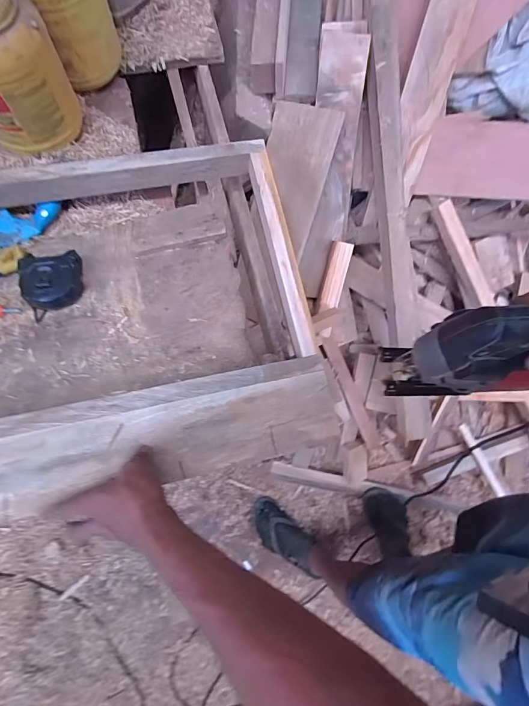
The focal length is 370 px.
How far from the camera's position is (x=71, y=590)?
1.115m

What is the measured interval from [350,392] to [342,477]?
0.926 feet

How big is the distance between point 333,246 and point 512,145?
0.575 metres

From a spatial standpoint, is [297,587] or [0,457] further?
[297,587]

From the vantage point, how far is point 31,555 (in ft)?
3.745

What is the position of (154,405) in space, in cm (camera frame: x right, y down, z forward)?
(-14.8, 7.0, 50.2)

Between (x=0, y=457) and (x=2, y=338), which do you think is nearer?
(x=0, y=457)

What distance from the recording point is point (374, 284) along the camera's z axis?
3.507ft

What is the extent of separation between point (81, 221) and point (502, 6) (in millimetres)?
1161

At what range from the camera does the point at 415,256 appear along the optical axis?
108.9 cm

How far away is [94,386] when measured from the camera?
545 mm

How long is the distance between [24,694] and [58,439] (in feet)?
3.489

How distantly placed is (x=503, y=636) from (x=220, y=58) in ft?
3.573

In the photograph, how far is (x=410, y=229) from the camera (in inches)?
39.89

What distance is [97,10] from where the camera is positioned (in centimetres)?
62.8

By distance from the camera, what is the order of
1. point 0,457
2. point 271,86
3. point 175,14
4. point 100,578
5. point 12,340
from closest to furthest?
point 0,457 → point 12,340 → point 175,14 → point 271,86 → point 100,578

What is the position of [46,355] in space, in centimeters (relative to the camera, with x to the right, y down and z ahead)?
(-32.3, 0.4, 55.3)

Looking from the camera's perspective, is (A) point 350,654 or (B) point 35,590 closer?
(A) point 350,654

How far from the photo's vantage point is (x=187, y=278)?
0.605 metres

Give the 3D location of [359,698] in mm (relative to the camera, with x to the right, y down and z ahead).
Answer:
(57, 206, 223)

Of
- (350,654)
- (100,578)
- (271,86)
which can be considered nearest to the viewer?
(350,654)

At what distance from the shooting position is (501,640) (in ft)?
1.533

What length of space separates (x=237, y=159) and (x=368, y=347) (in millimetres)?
689
